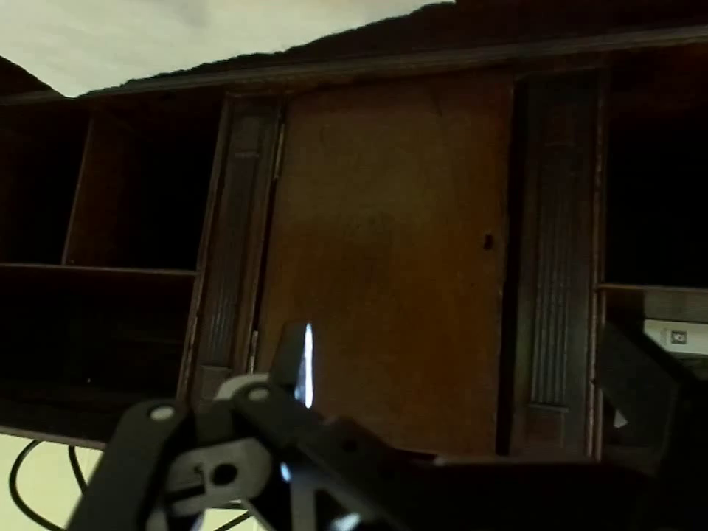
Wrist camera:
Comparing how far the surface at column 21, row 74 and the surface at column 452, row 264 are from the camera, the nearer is the surface at column 452, row 264.
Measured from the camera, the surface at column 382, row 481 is 82 millimeters away.
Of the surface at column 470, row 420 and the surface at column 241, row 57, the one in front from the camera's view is the surface at column 470, row 420.
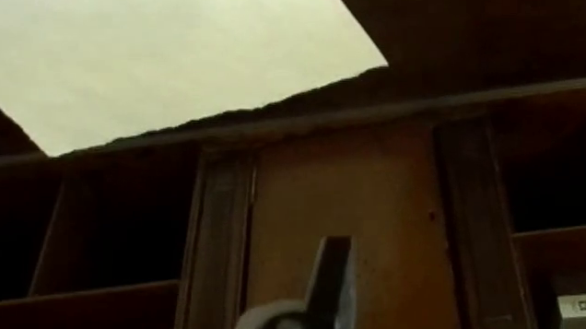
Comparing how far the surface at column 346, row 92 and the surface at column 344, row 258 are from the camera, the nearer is the surface at column 344, row 258.
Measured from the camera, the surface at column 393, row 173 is 523 millimeters away.
